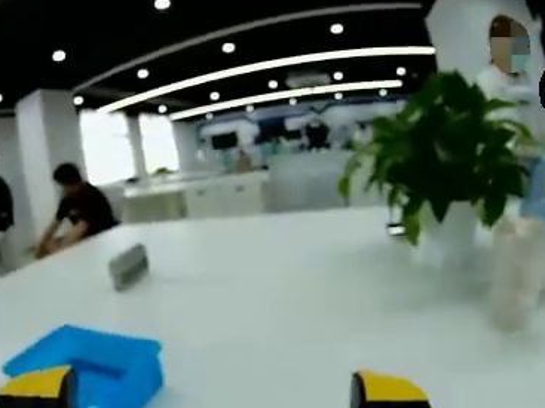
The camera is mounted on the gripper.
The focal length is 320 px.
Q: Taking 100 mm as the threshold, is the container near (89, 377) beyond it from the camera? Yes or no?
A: Yes.
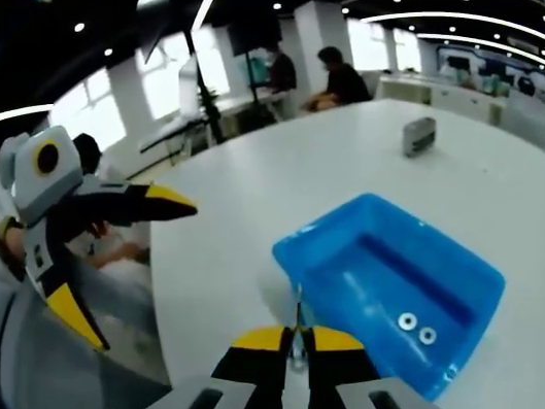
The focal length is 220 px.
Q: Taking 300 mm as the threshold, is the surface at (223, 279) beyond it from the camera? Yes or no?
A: No.
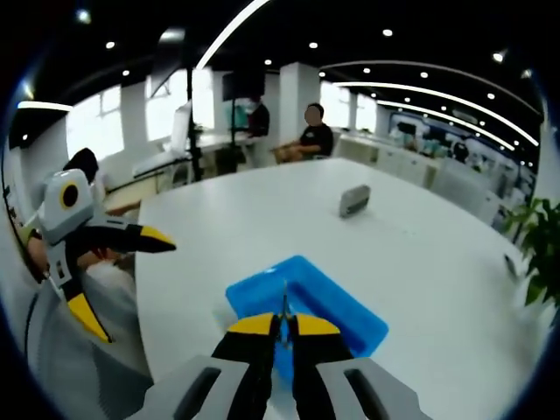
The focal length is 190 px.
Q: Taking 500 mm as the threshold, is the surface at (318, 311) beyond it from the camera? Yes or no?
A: No.
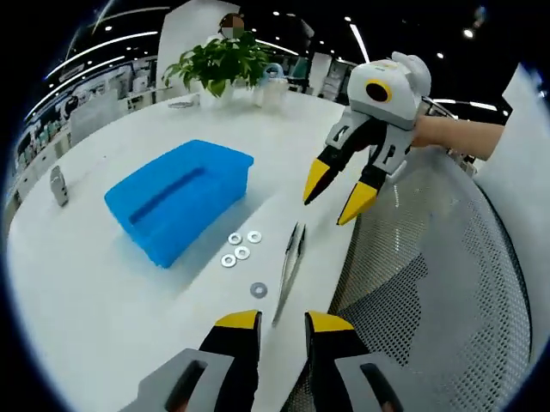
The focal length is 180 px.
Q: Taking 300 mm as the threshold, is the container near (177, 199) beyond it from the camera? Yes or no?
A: No.
